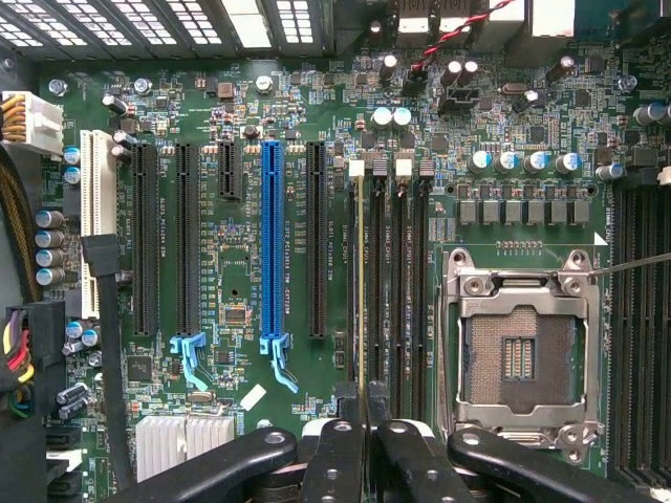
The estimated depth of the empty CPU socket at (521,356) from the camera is 194 mm.
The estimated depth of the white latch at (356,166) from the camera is 177 mm.
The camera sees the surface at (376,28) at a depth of 183 mm.
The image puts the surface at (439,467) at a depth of 88 mm.
